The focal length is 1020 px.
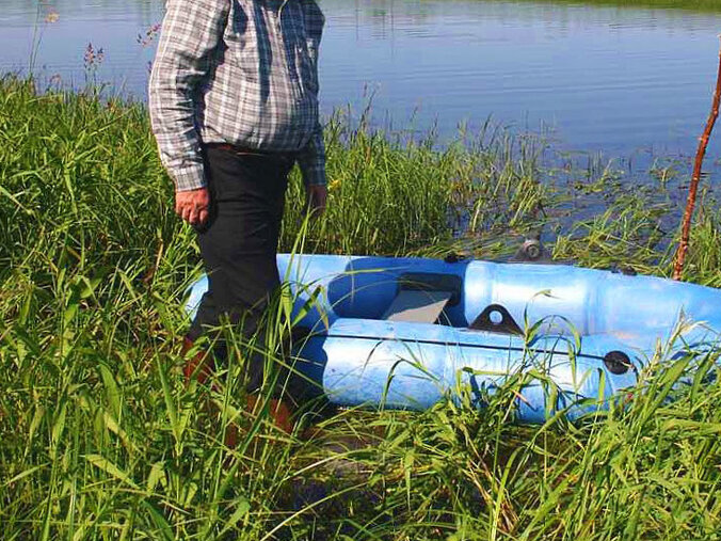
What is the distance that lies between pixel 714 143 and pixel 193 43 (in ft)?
23.6

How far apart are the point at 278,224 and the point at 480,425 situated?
34.4 inches

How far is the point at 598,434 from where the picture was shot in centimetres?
258

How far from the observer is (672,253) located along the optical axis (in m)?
5.19

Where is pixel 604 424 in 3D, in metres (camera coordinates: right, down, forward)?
(0.63, 0.39, 2.61)

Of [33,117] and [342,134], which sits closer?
[33,117]

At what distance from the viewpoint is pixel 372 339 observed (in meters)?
3.37

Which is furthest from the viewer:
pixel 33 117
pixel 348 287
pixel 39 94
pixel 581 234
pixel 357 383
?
pixel 39 94

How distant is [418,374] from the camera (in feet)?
10.8

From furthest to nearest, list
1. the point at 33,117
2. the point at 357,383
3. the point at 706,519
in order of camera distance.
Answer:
the point at 33,117, the point at 357,383, the point at 706,519

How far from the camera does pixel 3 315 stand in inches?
104

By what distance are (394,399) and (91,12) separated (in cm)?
1903

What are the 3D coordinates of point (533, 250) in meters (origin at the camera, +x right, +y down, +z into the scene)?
(0.77, -0.09, 4.52)

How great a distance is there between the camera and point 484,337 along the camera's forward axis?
10.7 ft

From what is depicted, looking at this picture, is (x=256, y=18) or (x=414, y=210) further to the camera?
(x=414, y=210)

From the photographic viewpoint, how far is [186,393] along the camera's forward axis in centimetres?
249

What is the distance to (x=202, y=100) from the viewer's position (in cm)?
298

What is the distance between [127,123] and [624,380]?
12.2 feet

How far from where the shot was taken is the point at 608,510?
2.27 m

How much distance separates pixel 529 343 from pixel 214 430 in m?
0.95

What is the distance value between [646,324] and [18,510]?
2.22 meters

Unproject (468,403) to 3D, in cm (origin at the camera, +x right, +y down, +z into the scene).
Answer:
(32, 39, 298)

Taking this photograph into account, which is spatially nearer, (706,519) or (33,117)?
(706,519)
